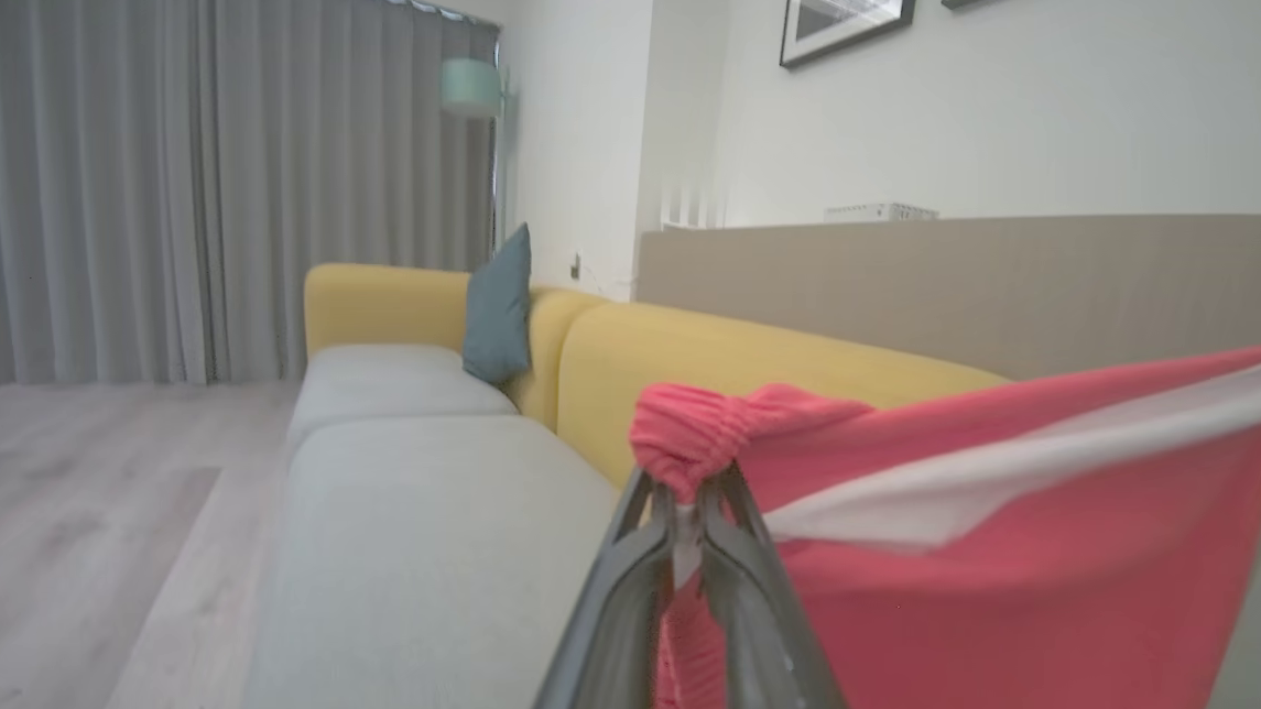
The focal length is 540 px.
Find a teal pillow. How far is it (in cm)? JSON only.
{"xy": [498, 287], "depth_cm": 167.4}
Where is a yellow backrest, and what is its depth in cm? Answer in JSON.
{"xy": [634, 342], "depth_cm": 112.6}
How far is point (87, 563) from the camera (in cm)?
114.9
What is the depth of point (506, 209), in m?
3.075
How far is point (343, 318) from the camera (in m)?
2.295
